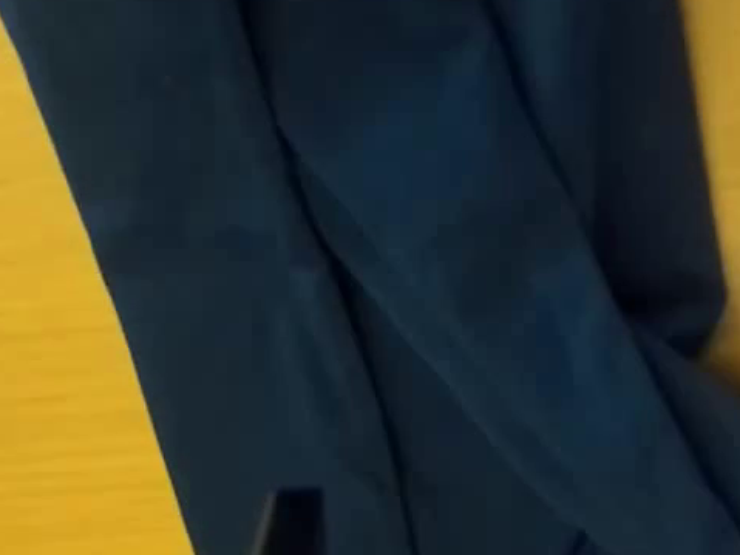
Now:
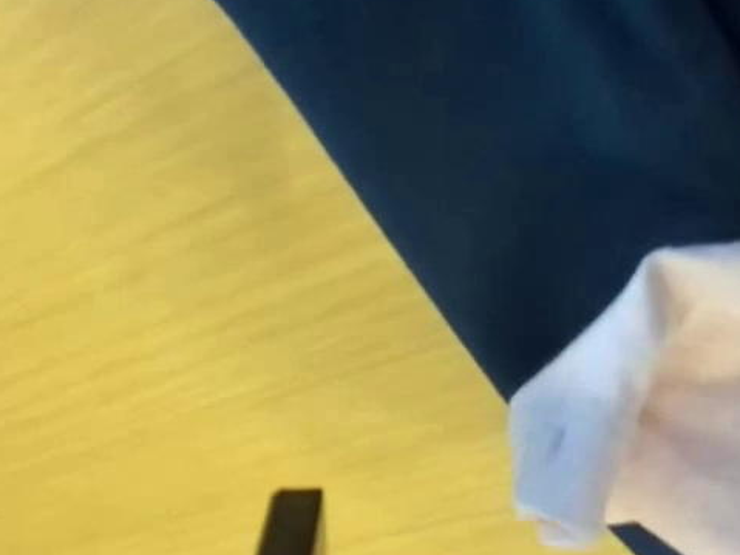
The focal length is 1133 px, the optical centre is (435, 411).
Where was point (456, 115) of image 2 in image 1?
[220, 390]
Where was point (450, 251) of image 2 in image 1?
[194, 468]
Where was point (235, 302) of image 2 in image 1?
[47, 461]
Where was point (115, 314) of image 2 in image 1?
out of view
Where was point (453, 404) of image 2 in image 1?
out of view
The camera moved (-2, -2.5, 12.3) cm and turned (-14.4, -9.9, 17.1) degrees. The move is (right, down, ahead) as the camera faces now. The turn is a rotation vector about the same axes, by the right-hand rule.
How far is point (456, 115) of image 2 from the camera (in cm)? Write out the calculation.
In image 1: (220, 390)
Lens distortion: small
Without the rotation = (220, 390) rotated by (14.4, 9.9, -17.1) degrees = (373, 141)
Parallax in x = 373 - 456 = -83 px
Pixels from centre = 373 - 435 = -62 px
Depth = (focal length · move right - pixels from centre · move ahead) / parallax = (1133 · (-2) - (-62) · 12.3) / (-83) = (-2266 - (-762.6)) / (-83) = -1503.4 / (-83) = 18.1 cm
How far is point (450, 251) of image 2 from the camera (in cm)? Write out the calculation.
In image 1: (194, 468)
Lens distortion: small
Without the rotation = (194, 468) rotated by (14.4, 9.9, -17.1) degrees = (374, 225)
Parallax in x = 374 - 450 = -76 px
Pixels from centre = 374 - 435 = -61 px
Depth = (focal length · move right - pixels from centre · move ahead) / parallax = (1133 · (-2) - (-61) · 12.3) / (-76) = (-2266 - (-750.3)) / (-76) = -1515.7 / (-76) = 19.9 cm
